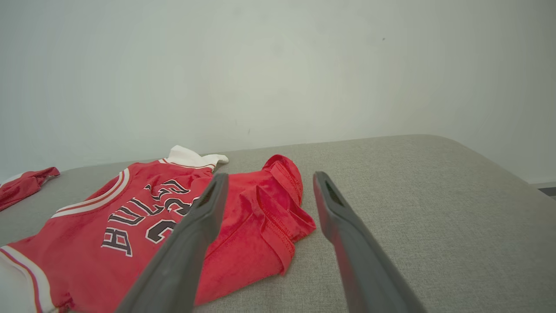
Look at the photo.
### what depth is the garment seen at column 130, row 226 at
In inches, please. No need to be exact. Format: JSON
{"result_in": 10}

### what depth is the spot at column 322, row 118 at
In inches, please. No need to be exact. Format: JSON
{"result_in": 24}

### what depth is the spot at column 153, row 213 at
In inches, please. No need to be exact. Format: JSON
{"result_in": 12}

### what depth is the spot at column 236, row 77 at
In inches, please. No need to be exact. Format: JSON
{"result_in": 23}

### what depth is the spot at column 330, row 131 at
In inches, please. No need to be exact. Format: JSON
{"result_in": 25}

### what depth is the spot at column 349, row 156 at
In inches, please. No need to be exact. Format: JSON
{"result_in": 16}

